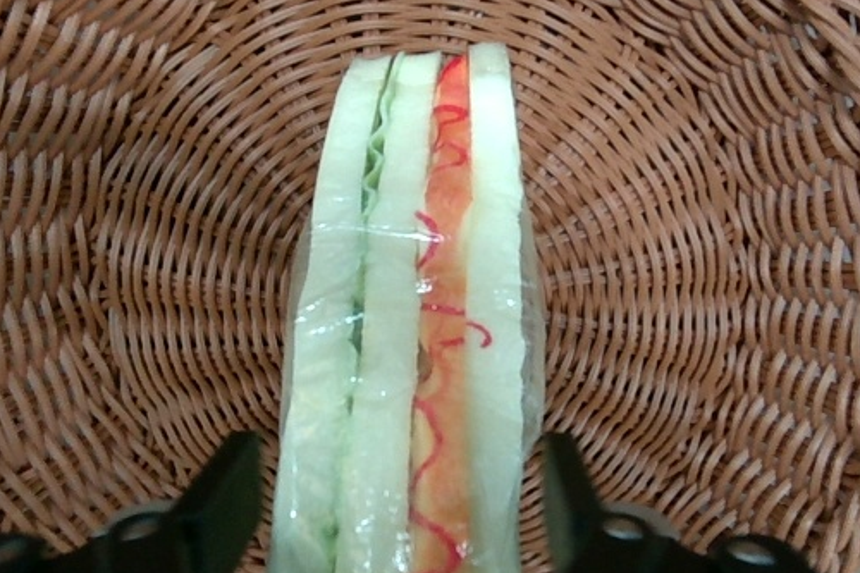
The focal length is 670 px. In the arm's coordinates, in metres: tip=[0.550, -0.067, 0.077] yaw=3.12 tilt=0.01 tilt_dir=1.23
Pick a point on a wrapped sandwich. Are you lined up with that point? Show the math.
Wrapped sandwich: at (418, 320)
Spot straight below the gripper: (406, 458)
Gap right in the image ~ 0.005 m
Gap up in the image ~ 0.040 m
Image right, in the arm's axes = (cos(yaw), sin(yaw)) = (cos(3.12), sin(3.12)) = (-1.000, 0.022)
Image up, in the arm's axes = (-sin(yaw), cos(yaw)) = (-0.022, -1.000)
Move = gap right * image right + gap up * image up = 0.005 * (-1.000, 0.022) + 0.040 * (-0.022, -1.000) = (-0.006, -0.040) m
New position = tip + move = (0.550, -0.067) + (-0.006, -0.040) = (0.544, -0.107) m
Distance to move = sqrt((-0.006)**2 + (-0.040)**2) = 0.040 m
Lined up (within 0.02 m)? 0.040 >= 0.02, so no
